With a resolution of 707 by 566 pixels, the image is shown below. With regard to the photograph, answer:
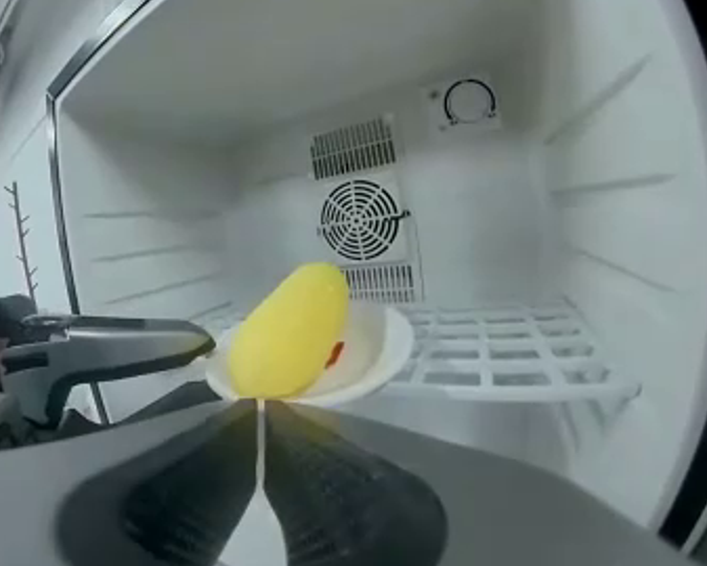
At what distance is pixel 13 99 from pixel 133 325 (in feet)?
9.720

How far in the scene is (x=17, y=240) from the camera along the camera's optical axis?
4.825 feet

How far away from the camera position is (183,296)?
1.006 ft

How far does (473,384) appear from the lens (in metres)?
0.157

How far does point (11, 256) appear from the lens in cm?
161.6

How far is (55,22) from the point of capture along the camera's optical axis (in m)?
0.972

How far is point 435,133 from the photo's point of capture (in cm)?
28.1

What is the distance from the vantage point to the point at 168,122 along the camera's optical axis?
0.839ft

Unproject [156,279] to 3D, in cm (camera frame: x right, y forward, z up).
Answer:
(-19.2, 27.3, -0.1)

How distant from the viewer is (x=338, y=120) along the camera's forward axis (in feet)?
0.997

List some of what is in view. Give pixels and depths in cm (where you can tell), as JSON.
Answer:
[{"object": "fan grille", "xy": [359, 216], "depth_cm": 31.6}, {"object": "white plate", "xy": [380, 344]}, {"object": "corn", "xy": [288, 328], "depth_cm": 14.3}, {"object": "wire shelf", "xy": [515, 344]}, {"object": "fridge", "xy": [695, 124]}]

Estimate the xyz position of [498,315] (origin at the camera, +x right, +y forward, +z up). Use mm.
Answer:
(113, 251, -26)

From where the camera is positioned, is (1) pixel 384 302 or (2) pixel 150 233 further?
(1) pixel 384 302

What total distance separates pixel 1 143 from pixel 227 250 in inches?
121.04

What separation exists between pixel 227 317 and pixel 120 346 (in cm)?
24.2

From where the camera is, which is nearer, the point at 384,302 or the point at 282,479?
the point at 282,479

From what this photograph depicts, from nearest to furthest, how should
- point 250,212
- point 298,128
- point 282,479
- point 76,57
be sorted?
point 282,479 → point 76,57 → point 298,128 → point 250,212

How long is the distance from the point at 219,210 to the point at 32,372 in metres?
0.296
